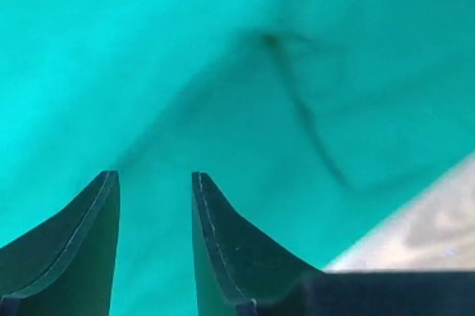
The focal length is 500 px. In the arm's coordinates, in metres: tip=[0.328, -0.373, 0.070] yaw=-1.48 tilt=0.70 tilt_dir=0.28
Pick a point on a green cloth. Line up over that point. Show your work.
Green cloth: at (304, 5)
Spot straight below the gripper: (178, 146)
Error right in the picture ~ 0.046 m
Error up in the picture ~ 0.053 m
Picture right, in the arm's axes = (cos(yaw), sin(yaw)) = (cos(-1.48), sin(-1.48)) = (0.091, -0.996)
Picture up, in the arm's axes = (-sin(yaw), cos(yaw)) = (0.996, 0.091)
Move = error right * picture right + error up * picture up = 0.046 * (0.091, -0.996) + 0.053 * (0.996, 0.091) = (0.057, -0.041) m
Target = tip + move = (0.328, -0.373) + (0.057, -0.041) = (0.385, -0.414) m
Length of the move = sqrt(0.057**2 + (-0.041)**2) = 0.070 m
Lined up before the move (within 0.02 m)? 0.070 >= 0.02, so no
